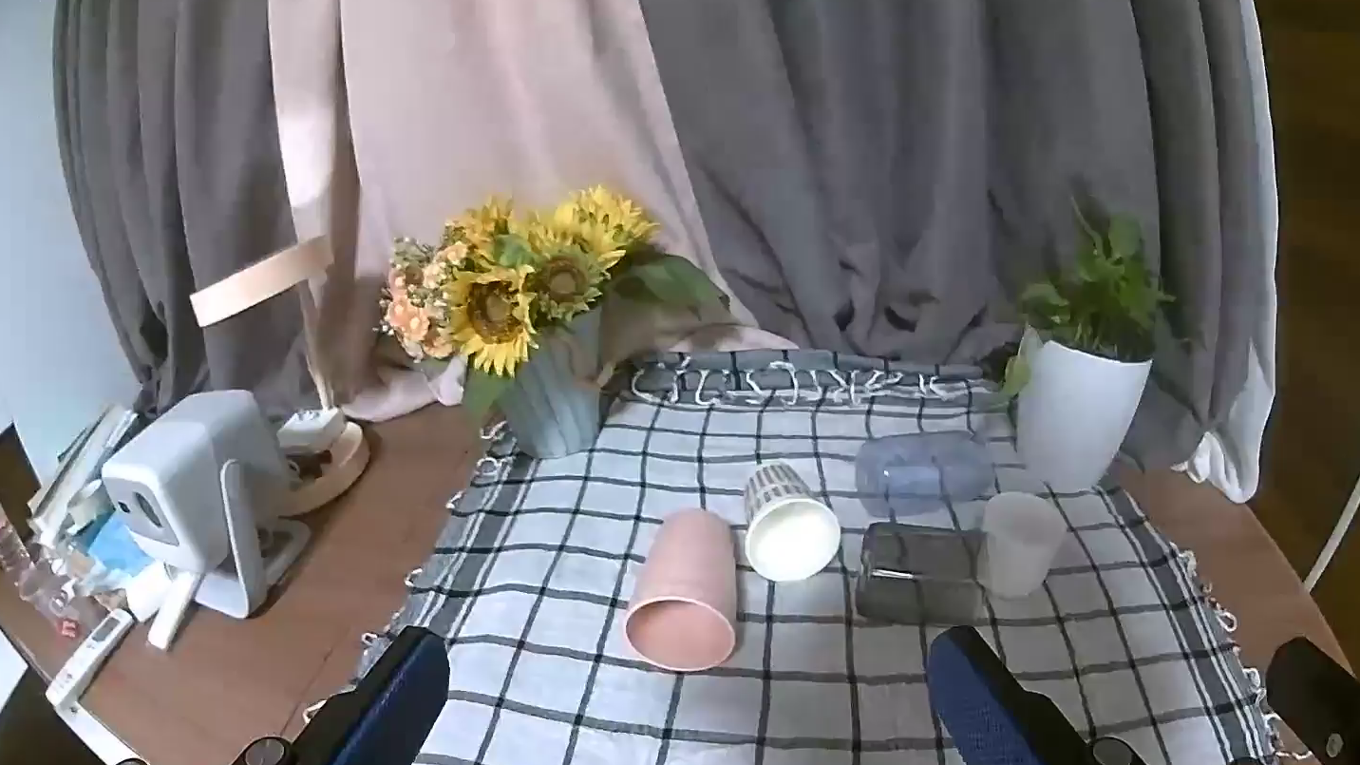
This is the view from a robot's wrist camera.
(1) Were the photo printed and hung upside down on a wall, which of the pink cup at column 686, row 632 or the sunflower vase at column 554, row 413 would be seen nearer the floor?
(A) the sunflower vase
(B) the pink cup
Solution: A
(2) In a top-bottom mirrored copy of this photo, which side shows the white plant pot at column 1076, row 409, left or right?
(A) left
(B) right
Solution: B
(3) To move the white plant pot at column 1076, row 409 farther from the frame's centre, would a left or right pan of the camera help?
(A) left
(B) right
Solution: A
(4) If you stood behind the lens, would the white cup at column 1024, row 529 be on your right compared to the sunflower vase?
(A) yes
(B) no
Solution: A
(5) To start with the rightmost of the two items in the image, which should the arm pick up, the sunflower vase or the white cup at column 1024, row 529?
(A) the white cup
(B) the sunflower vase
Solution: A
